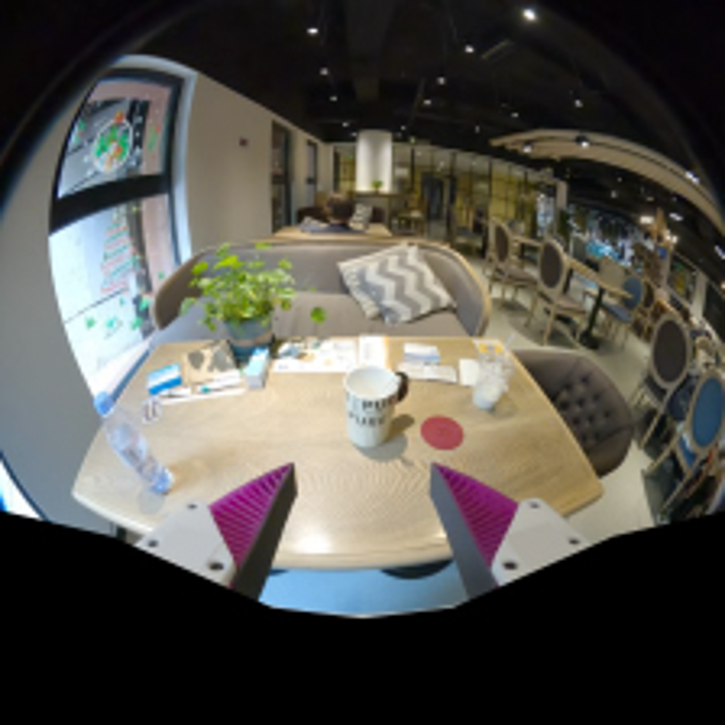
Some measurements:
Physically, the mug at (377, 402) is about one hundred thirty-three millimetres in length.
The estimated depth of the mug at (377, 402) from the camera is four hundred thirty-eight millimetres.
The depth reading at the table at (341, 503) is four hundred fourteen millimetres.
